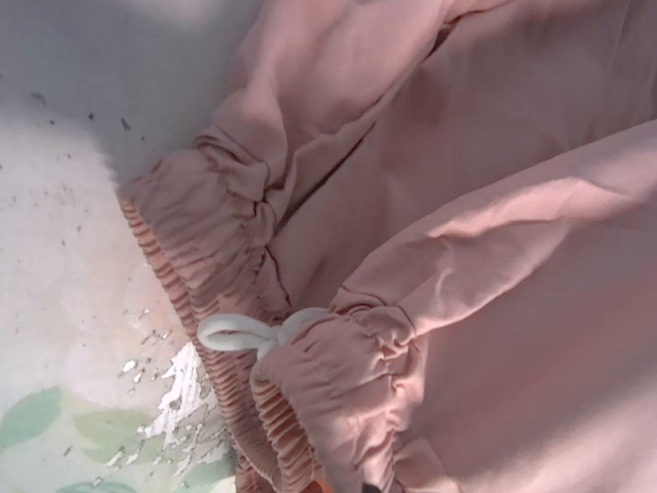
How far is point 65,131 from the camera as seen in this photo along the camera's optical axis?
0.435ft

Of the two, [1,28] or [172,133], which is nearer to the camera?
[1,28]

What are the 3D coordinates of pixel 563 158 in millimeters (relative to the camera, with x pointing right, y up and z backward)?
(101, 34, -159)

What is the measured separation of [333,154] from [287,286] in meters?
0.056

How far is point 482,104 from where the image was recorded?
0.675 ft

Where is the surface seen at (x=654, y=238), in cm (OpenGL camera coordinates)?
(14.3, 0.3, -15.7)

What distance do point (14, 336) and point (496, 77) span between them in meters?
0.241

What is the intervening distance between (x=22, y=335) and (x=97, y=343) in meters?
0.023

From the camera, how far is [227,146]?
0.147 metres

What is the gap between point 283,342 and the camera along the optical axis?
4.73 inches

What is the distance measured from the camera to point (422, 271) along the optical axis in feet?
0.450

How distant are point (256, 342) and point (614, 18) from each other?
0.968 feet

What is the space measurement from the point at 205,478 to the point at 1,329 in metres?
0.122

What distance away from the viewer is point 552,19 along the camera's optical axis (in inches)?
8.63

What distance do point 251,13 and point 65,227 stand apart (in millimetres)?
97

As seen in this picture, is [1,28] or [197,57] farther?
[197,57]

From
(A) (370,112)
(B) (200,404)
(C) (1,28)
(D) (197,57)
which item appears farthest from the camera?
(B) (200,404)

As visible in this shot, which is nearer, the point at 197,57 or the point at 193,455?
the point at 197,57

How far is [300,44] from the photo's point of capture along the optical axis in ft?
0.498

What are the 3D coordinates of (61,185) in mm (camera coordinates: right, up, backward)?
(-88, 18, -136)

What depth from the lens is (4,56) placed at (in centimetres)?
12.1

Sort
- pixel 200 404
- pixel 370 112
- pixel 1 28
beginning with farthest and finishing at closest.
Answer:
1. pixel 200 404
2. pixel 370 112
3. pixel 1 28

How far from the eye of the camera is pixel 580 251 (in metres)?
0.157
